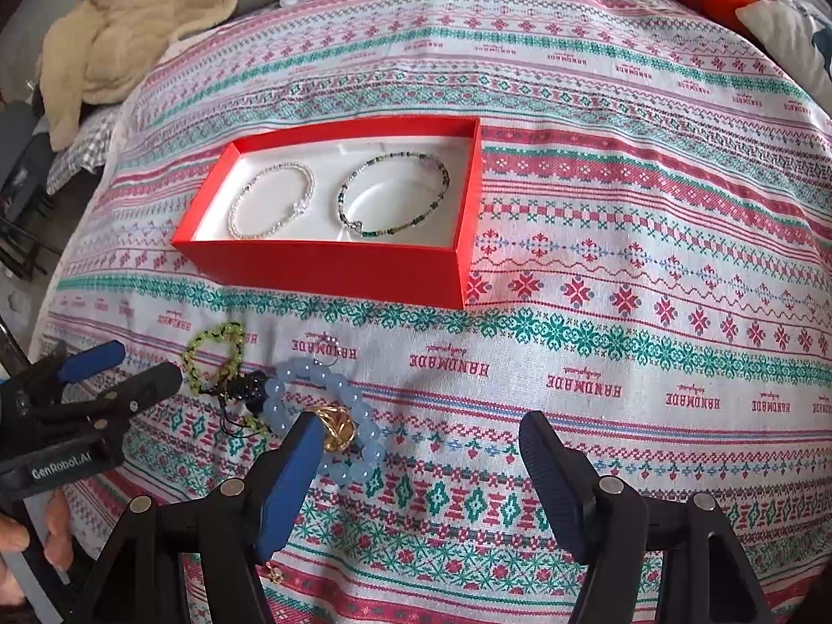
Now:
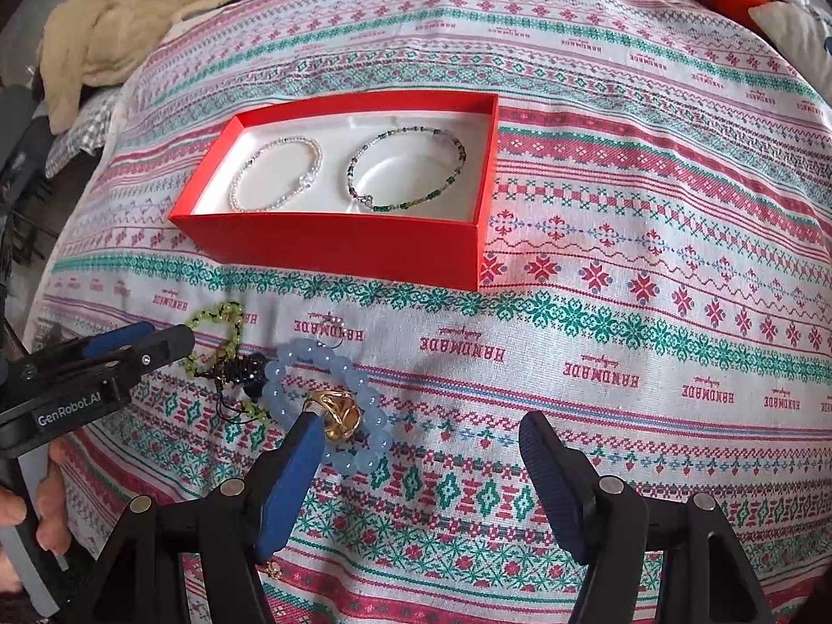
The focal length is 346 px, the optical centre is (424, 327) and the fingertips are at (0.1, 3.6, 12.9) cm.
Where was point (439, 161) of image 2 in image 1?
[424, 186]
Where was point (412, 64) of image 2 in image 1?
[400, 87]
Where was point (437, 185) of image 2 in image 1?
[421, 210]
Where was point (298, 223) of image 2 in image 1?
[293, 249]
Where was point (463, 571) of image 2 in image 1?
[453, 574]
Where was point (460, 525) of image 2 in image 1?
[449, 531]
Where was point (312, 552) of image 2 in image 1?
[311, 558]
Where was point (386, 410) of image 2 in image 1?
[379, 424]
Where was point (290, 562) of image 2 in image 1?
[291, 567]
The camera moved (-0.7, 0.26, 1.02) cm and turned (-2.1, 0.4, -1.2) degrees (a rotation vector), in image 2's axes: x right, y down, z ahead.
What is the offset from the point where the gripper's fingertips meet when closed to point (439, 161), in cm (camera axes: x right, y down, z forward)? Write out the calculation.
In image 1: (424, 186)
Lens distortion: too large to triangulate
Estimated depth ≈ 16.1 cm
Right of the camera ≈ 0.7 cm
Down from the camera ≈ -8.4 cm
From the fingertips = (right, down, depth) - fingertips = (0.7, -8.4, 16.1) - (0.1, 3.6, 12.9) = (0.6, -12.0, 3.2) cm
Would closing now pinch that exact spot? no
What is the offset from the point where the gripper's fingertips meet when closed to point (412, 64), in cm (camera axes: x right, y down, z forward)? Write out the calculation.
In image 1: (400, 87)
Lens distortion: large, but it has little effect on this depth
Corrected for the turn = (400, 87) rotated by (2.1, -0.4, 1.2) degrees = (402, 67)
Parallax in x = 402 - 412 = -10 px
Pixels from centre = 402 - 424 = -22 px
Depth = (focal length × move right - pixels from centre × move ahead) / parallax = (346 × (-0.7) - (-22) × 1.02) / (-10) = (-242.2 - (-22.44)) / (-10) = -219.76 / (-10) = 22.0 cm
Right of the camera ≈ -1.0 cm
Down from the camera ≈ -21.3 cm
From the fingertips = (right, down, depth) - fingertips = (-1.0, -21.3, 22.0) - (0.1, 3.6, 12.9) = (-1.1, -24.9, 9.1) cm
Would closing now pinch that exact spot? no
